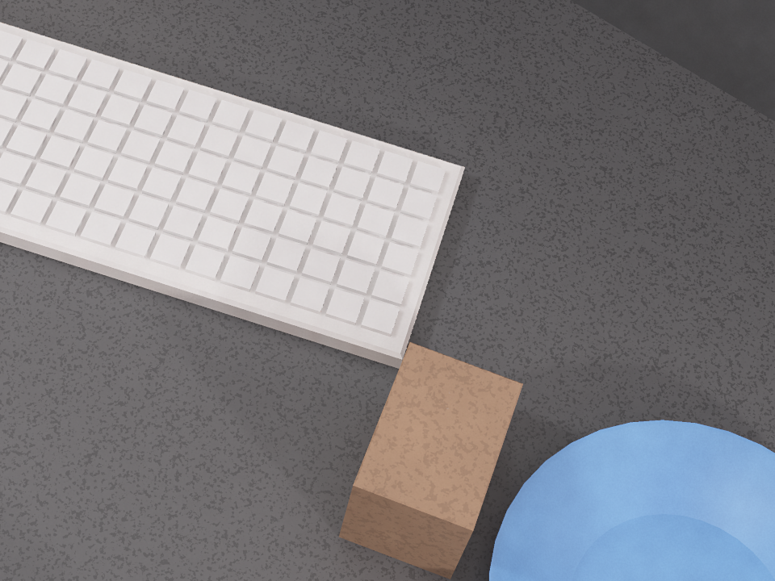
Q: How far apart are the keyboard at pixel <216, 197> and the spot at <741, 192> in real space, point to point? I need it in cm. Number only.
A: 30.4
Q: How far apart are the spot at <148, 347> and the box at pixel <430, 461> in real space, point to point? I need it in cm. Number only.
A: 17.0
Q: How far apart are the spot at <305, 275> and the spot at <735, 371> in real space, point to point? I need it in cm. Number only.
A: 23.6
